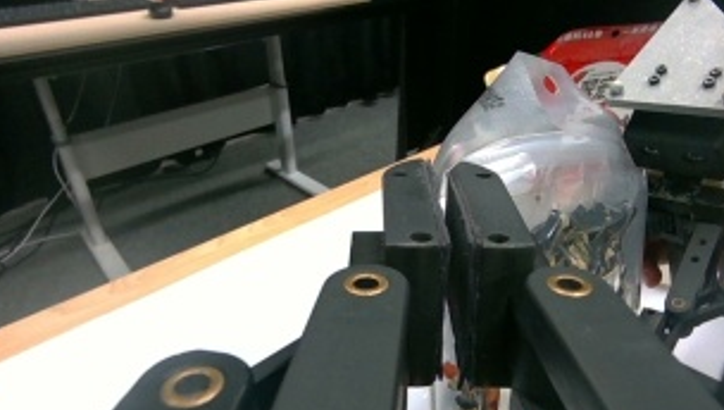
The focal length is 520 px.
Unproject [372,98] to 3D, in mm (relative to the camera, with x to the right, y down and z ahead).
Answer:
(69, -607, 3020)

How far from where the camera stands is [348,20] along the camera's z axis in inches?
58.50

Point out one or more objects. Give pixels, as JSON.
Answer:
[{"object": "thin film", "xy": [565, 170]}]

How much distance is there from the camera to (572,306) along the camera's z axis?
7.0cm

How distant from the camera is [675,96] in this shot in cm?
21.2

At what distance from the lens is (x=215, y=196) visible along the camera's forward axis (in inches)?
83.93

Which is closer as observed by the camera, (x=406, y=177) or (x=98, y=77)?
(x=406, y=177)

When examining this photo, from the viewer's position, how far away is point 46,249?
1.84 metres

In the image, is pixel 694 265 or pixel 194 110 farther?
pixel 194 110

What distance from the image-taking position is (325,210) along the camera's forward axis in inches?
25.53

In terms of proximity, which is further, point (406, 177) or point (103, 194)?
point (103, 194)

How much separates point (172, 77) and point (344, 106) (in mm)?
1051

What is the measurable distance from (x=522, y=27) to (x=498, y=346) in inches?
47.76

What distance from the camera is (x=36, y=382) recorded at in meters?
0.41

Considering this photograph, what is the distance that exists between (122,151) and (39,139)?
0.45 meters

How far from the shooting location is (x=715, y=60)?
0.21 m

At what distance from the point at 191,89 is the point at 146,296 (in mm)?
1849

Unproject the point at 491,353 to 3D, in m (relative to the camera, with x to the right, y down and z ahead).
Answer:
(0.023, 0.026, 0.088)
